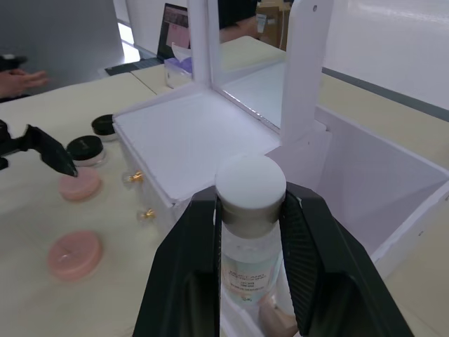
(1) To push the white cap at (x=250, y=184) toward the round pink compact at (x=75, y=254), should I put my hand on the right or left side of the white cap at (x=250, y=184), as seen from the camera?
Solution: Right.
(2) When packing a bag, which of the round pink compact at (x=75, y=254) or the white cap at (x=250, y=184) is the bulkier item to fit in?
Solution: The round pink compact.
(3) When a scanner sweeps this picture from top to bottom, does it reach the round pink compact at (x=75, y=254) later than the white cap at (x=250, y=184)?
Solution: Yes.
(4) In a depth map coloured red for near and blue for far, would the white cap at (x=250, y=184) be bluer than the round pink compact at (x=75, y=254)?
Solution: No.
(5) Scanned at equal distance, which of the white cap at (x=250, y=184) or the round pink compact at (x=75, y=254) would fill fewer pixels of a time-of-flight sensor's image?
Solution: The white cap.
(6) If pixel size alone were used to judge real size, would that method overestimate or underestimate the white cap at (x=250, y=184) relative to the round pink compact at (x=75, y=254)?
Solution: Overestimate.
